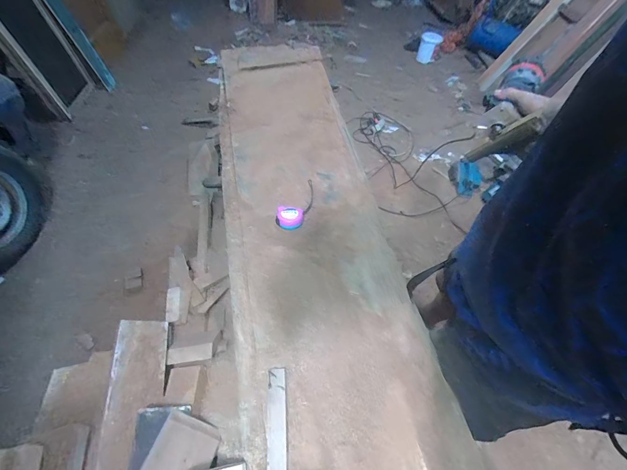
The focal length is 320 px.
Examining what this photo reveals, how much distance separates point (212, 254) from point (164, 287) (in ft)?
2.323

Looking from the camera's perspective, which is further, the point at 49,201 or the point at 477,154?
the point at 49,201

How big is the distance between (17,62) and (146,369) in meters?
2.413

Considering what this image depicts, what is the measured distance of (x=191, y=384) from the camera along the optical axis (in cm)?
74.0

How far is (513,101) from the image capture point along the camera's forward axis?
0.648 m

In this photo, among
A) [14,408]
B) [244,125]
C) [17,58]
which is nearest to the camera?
[244,125]

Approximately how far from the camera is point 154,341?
0.771m

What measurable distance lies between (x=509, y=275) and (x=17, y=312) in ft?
6.878

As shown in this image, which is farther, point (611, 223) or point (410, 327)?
point (410, 327)

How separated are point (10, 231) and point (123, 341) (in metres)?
1.528

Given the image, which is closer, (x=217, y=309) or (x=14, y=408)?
(x=217, y=309)

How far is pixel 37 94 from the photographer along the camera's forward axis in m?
2.126

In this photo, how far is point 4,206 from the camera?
5.425 ft

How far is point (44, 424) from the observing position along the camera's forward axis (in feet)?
2.254

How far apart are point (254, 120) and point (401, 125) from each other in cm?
163.8

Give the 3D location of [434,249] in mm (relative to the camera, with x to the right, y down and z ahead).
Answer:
(607, 71, 1589)

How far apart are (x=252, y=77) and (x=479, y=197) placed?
4.615 feet

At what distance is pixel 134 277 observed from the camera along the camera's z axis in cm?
162.1

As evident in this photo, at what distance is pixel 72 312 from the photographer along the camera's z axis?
1462 millimetres

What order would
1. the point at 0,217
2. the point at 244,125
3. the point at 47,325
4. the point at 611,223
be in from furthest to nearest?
the point at 0,217 > the point at 47,325 > the point at 244,125 > the point at 611,223

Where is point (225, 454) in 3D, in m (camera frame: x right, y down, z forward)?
(-0.172, 0.433, 0.625)

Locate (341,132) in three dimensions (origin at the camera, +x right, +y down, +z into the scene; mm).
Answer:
(90, -335, 1033)

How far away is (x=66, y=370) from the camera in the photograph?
755 mm
